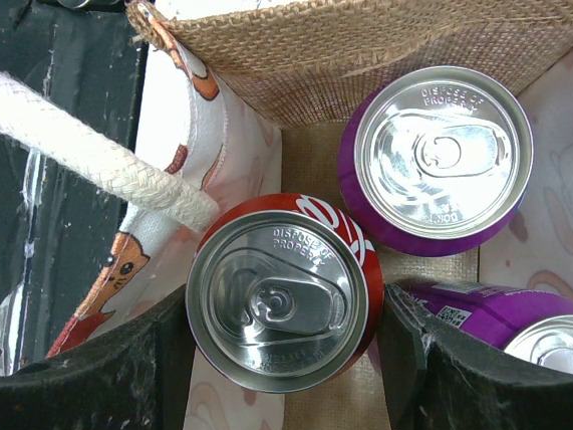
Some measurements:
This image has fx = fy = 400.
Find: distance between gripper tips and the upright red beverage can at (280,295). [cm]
About 4 centimetres.

